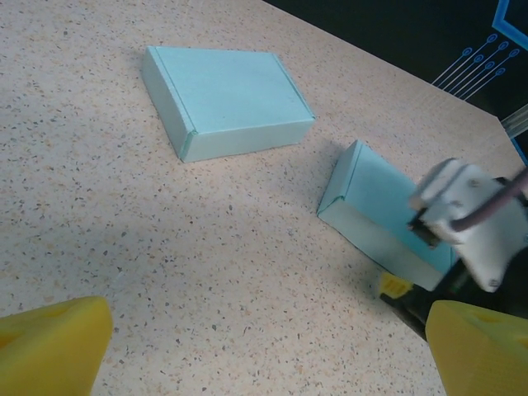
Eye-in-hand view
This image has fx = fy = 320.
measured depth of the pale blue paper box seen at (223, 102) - 299 millimetres
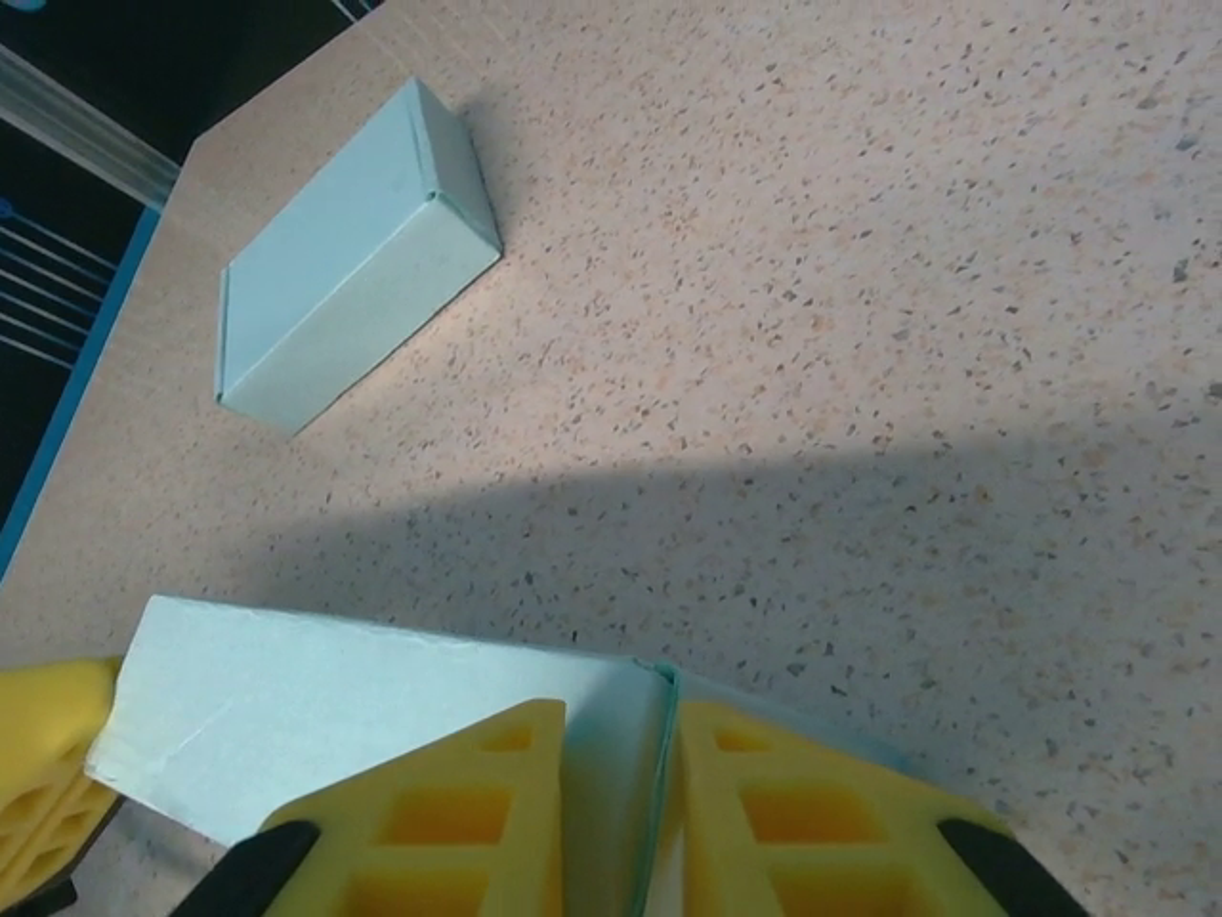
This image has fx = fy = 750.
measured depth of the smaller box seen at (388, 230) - 312 millimetres
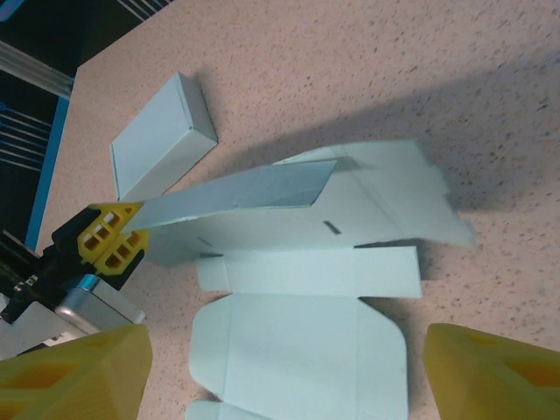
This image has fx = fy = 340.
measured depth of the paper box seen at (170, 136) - 403 millimetres
